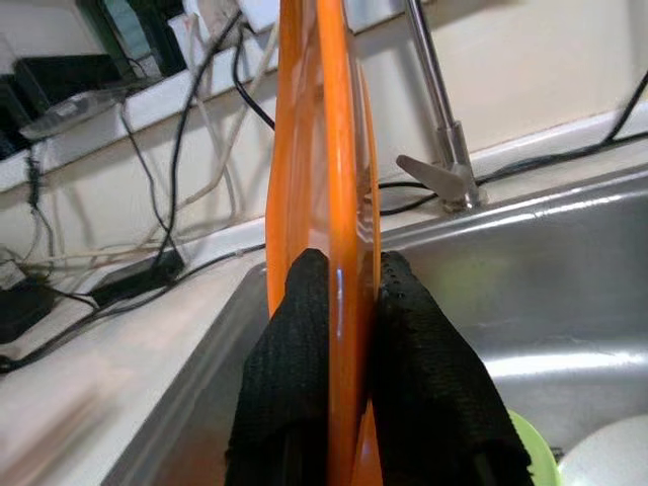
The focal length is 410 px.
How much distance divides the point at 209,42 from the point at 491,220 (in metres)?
0.343

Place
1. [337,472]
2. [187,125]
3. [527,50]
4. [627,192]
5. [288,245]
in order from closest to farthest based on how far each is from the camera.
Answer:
1. [337,472]
2. [288,245]
3. [627,192]
4. [527,50]
5. [187,125]

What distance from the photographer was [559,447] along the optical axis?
0.317 meters

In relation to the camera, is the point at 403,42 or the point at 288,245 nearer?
the point at 288,245

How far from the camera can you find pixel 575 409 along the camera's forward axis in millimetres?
347

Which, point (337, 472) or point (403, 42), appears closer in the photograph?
point (337, 472)

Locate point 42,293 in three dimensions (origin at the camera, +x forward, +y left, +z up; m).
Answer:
(0.642, 0.450, -0.091)

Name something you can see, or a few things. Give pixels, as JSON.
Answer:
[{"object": "orange plate", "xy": [327, 152]}]

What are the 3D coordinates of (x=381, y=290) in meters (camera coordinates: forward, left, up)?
(0.077, -0.011, -0.010)

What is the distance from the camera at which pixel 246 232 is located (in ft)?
1.787

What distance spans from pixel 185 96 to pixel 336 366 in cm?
45.1

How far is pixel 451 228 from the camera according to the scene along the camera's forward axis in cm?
38.4

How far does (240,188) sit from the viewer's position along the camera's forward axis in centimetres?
52.6

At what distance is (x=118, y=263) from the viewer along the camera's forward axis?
2.007 feet

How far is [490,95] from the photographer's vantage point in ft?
1.351

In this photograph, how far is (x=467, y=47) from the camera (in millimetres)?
394

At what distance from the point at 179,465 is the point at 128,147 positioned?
40.3 cm

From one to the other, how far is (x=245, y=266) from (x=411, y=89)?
0.925ft
